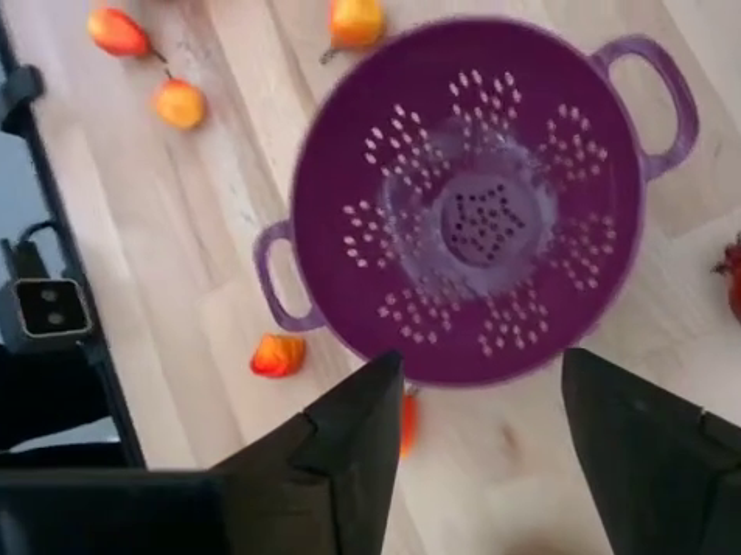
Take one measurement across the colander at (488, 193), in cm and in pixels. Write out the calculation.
Real size ≈ 14.9 cm
Endpoints: (318, 114), (631, 260)
Size in pixels = √((631 - 318)² + (260 - 114)²) = 345 px
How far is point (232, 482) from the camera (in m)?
0.036
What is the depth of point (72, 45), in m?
0.387
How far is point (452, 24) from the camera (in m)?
0.208
